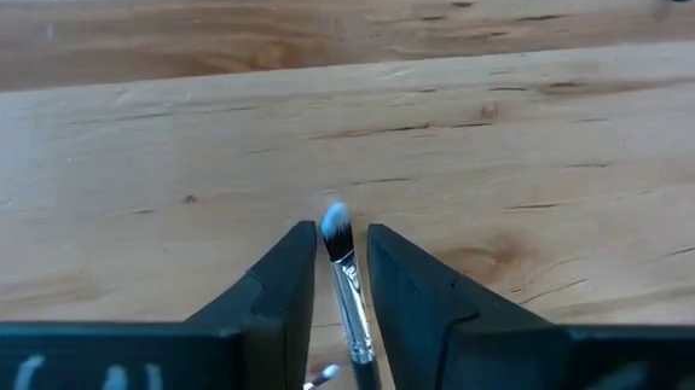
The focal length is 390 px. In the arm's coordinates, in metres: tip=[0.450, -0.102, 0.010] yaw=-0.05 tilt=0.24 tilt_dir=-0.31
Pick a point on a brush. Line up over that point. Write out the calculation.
Brush: pixel (343, 281)
Going straight down, the gripper lands at: (347, 244)
Error right in the picture ≈ -0.004 m
Error up in the picture ≈ -0.007 m
Picture right, in the arm's axes = (cos(yaw), sin(yaw)) = (cos(-0.05), sin(-0.05)) = (0.999, -0.050)
Picture up, in the arm's axes = (-sin(yaw), cos(yaw)) = (0.050, 0.999)
Move = error right · picture right + error up · picture up = -0.004 · (0.999, -0.050) + (-0.007) · (0.050, 0.999) = (-0.004, -0.007) m
Goal = tip + move = (0.450, -0.102) + (-0.004, -0.007) = (0.446, -0.109) m
Length of the move = √((-0.004)² + (-0.007)²) = 0.008 m
Lined up before moving (within 0.02 m)? 0.008 < 0.02, so yes
